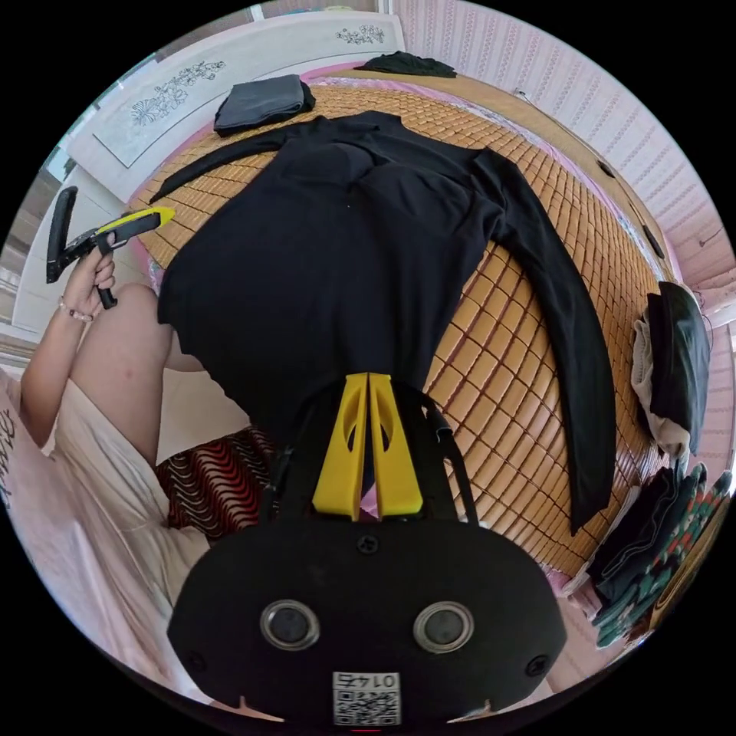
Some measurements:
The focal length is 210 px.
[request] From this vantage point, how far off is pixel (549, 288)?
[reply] Roughly 0.212 m.
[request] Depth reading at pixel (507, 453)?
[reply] Roughly 0.215 m.
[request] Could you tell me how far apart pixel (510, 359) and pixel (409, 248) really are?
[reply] Roughly 0.178 m.
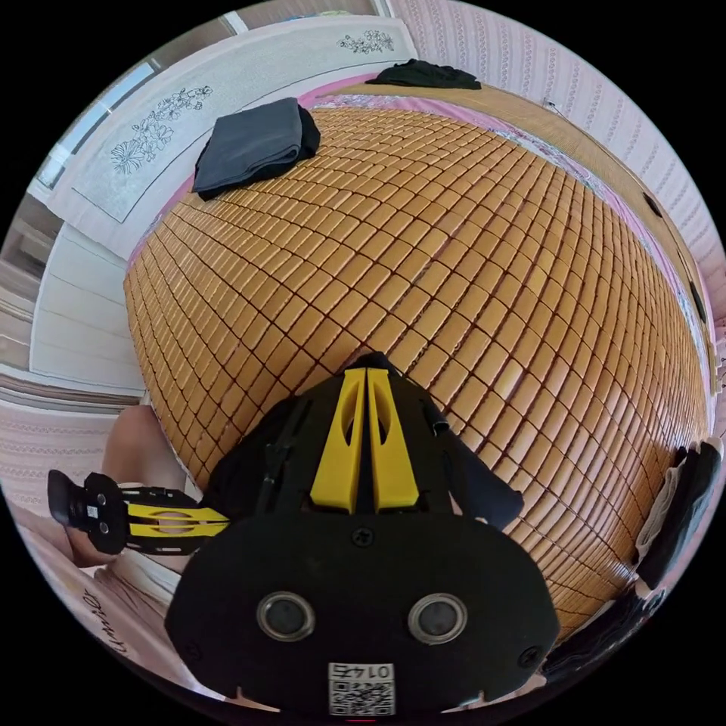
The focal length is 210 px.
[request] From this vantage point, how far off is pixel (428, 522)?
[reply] Roughly 0.046 m.
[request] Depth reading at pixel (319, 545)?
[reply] Roughly 0.041 m.
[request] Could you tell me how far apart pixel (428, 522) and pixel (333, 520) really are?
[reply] Roughly 0.025 m.
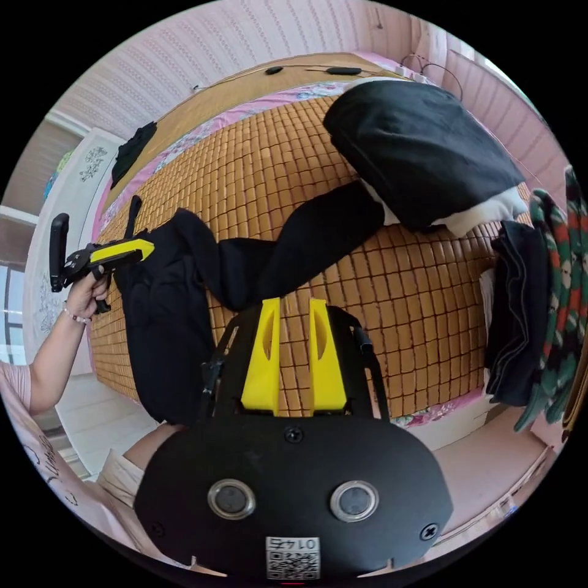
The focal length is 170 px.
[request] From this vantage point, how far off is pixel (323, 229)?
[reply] Roughly 0.287 m.
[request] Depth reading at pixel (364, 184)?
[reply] Roughly 0.273 m.
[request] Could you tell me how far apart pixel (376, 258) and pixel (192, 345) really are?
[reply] Roughly 0.409 m.
